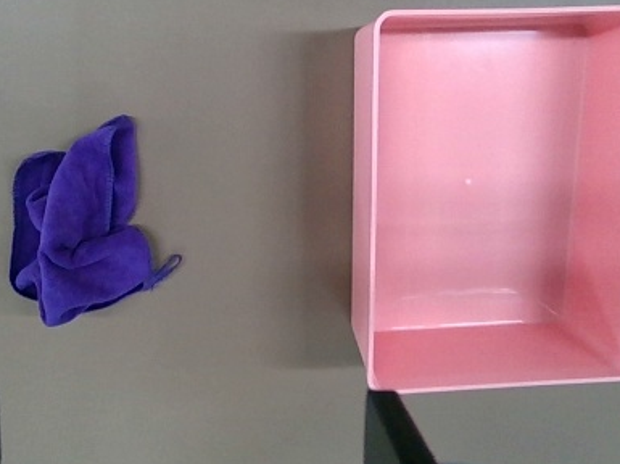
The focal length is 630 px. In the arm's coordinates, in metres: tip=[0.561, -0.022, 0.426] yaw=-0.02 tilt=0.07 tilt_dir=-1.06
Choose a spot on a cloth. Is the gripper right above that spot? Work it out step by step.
Cloth: at (81, 260)
Going straight down, the gripper lands at: (197, 158)
Error right in the picture ≈ -0.102 m
Error up in the picture ≈ -0.079 m
Picture right, in the arm's axes = (cos(yaw), sin(yaw)) = (cos(-0.02), sin(-0.02)) = (1.000, -0.020)
Picture up, in the arm's axes = (-sin(yaw), cos(yaw)) = (0.020, 1.000)
Move = error right · picture right + error up · picture up = -0.102 · (1.000, -0.020) + (-0.079) · (0.020, 1.000) = (-0.104, -0.077) m
New position = tip + move = (0.561, -0.022) + (-0.104, -0.077) = (0.457, -0.099) m
Length of the move = √((-0.104)² + (-0.077)²) = 0.129 m
Lined up (within 0.02 m)? 0.129 ≥ 0.02, so no
